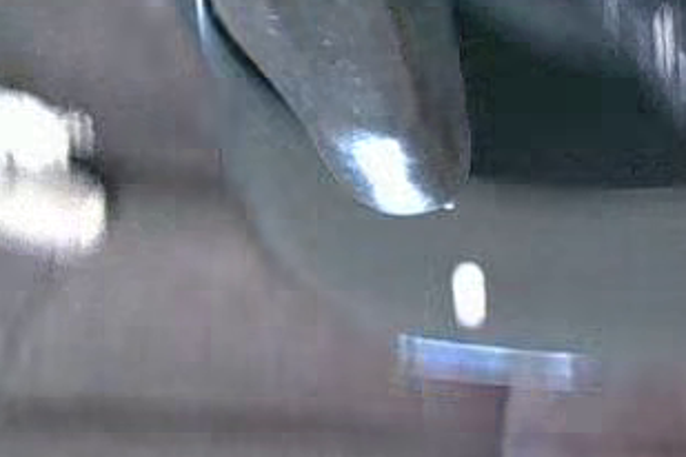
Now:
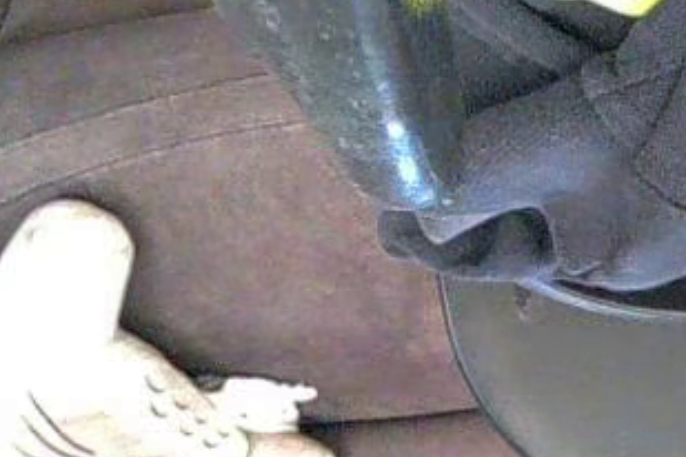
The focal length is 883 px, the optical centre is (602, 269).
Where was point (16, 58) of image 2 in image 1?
out of view
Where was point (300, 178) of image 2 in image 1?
out of view
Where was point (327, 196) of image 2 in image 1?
out of view
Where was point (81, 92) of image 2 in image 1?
out of view
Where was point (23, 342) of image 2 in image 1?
out of view
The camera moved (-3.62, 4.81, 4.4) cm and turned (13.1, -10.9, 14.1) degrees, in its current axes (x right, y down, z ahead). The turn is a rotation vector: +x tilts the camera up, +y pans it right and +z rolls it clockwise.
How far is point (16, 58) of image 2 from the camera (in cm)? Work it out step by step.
Match in image 1: out of view, so can't triangulate
Estimated depth ≈ 76.0 cm
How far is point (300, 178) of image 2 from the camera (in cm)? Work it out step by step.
Match in image 1: out of view, so can't triangulate
Estimated depth ≈ 70.1 cm
